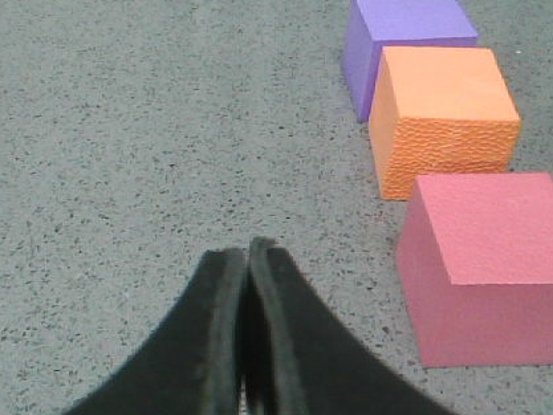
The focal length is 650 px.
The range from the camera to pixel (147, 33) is 0.46 m.
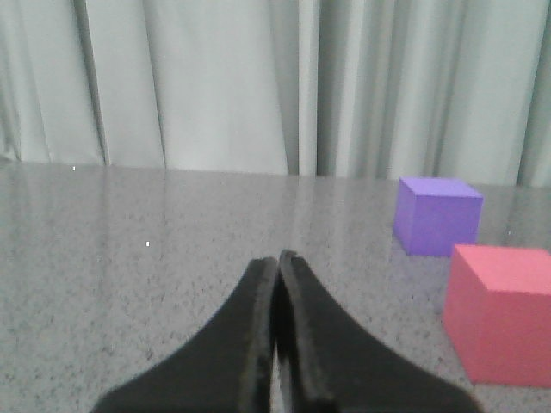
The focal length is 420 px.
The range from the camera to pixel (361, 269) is 0.37 m.
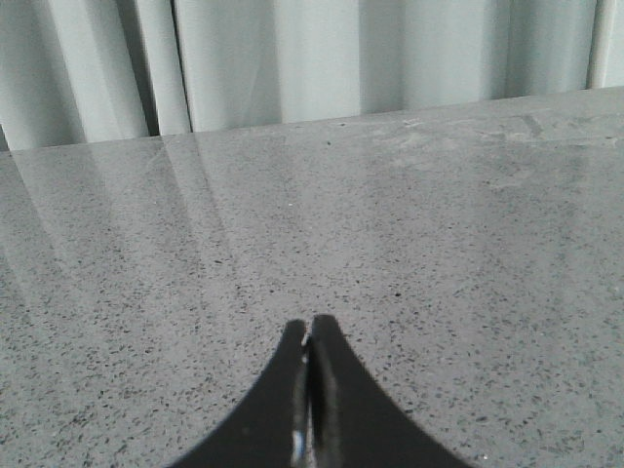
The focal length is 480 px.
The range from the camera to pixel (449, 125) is 0.56 m.
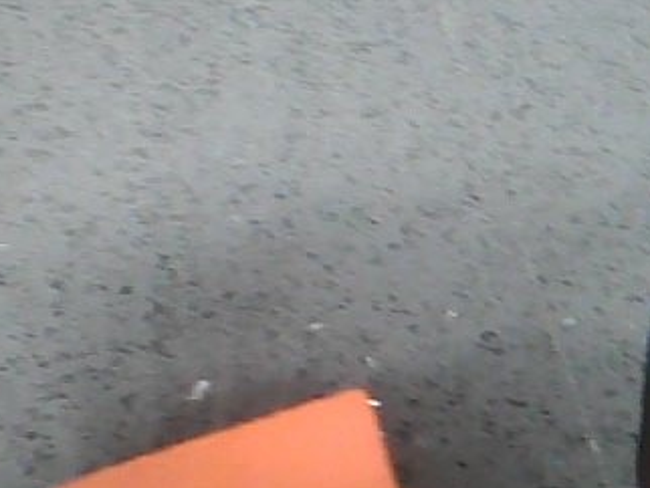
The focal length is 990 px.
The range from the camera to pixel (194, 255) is 0.26 m.
